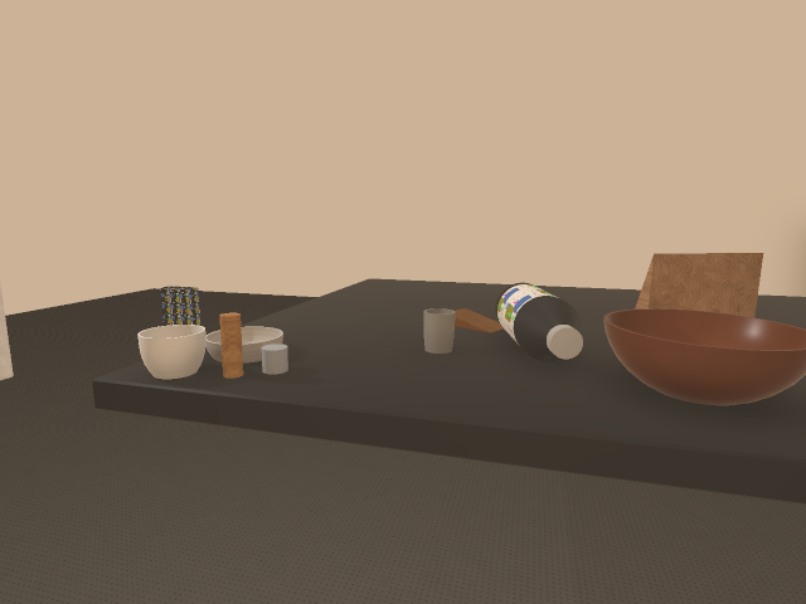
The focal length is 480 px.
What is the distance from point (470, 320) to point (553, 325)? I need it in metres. 0.20
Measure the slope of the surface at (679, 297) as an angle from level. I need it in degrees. 90
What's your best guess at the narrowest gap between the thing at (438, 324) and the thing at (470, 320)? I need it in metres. 0.10
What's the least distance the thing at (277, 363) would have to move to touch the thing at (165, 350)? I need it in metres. 0.05
